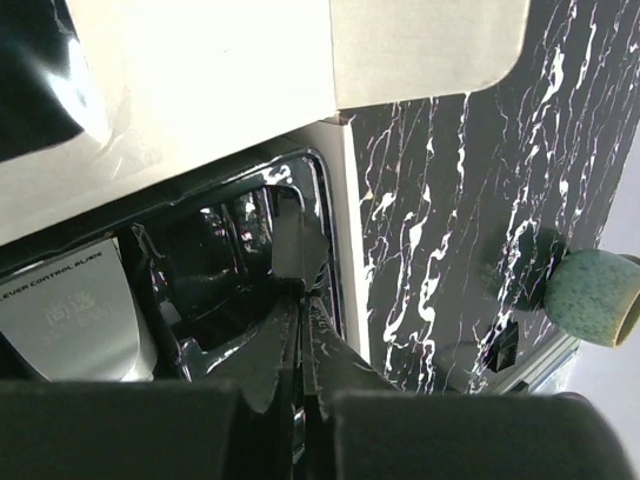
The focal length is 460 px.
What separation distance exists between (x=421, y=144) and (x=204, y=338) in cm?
19.0

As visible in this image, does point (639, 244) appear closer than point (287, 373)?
No

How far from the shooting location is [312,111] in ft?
0.46

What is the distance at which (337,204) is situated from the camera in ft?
0.55

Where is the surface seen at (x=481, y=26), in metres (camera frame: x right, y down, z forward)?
(0.038, -0.050, 0.109)

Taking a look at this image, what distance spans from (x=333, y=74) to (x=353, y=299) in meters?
0.09

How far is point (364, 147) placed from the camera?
0.25 metres

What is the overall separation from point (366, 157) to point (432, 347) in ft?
0.71

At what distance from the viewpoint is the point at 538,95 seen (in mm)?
369

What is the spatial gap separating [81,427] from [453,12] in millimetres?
116

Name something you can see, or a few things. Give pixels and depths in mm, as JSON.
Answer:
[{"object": "teal bowl", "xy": [595, 297], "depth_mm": 502}]

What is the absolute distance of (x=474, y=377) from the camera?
502 mm

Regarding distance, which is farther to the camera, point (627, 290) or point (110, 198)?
point (627, 290)

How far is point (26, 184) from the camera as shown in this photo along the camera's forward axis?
96 mm

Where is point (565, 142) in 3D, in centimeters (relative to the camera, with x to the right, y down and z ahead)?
(23.1, -9.1, 43.8)

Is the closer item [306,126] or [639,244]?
[306,126]

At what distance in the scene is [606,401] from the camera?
2.590 feet

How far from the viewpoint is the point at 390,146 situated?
0.880 ft
